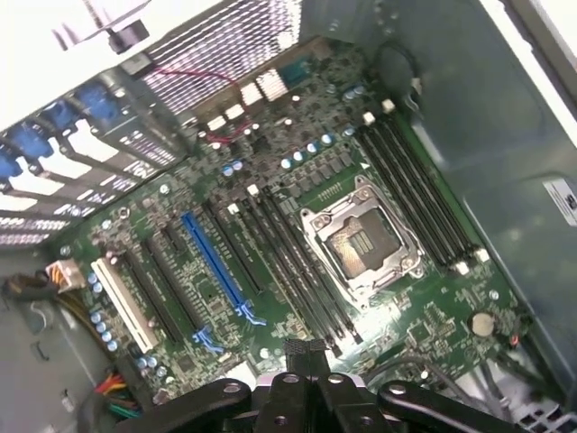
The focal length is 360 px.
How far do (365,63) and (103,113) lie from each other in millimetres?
225

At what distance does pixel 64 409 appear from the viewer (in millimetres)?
235

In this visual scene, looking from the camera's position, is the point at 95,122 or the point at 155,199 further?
the point at 155,199

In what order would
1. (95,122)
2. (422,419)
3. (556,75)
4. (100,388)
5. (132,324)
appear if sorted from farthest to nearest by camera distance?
1. (132,324)
2. (100,388)
3. (95,122)
4. (556,75)
5. (422,419)

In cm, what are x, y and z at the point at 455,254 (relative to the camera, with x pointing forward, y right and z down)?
(30.4, 14.5, 2.9)

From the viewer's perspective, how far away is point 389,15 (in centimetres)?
24.5

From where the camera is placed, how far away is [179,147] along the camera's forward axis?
287 millimetres

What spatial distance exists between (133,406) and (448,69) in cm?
33.3

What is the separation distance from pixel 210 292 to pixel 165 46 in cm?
19.5

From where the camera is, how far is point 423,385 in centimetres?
29.9

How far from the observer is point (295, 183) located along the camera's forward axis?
30.8 centimetres

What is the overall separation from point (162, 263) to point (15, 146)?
144 mm

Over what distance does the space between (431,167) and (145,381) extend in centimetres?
30.6

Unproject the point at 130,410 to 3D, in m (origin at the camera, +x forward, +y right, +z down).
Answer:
(0.269, -0.121, 0.146)

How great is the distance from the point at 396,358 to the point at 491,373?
0.318ft

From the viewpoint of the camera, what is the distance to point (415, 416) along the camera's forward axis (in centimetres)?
8.7

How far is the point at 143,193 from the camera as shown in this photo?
0.308 m

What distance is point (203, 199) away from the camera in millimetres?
308

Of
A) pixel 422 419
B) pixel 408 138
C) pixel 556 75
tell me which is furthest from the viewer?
pixel 408 138

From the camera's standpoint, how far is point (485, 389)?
1.042ft

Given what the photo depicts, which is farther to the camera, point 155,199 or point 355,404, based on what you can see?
point 155,199

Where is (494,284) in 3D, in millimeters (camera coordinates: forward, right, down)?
(307, 180, 56)

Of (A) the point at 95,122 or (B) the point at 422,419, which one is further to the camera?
(A) the point at 95,122
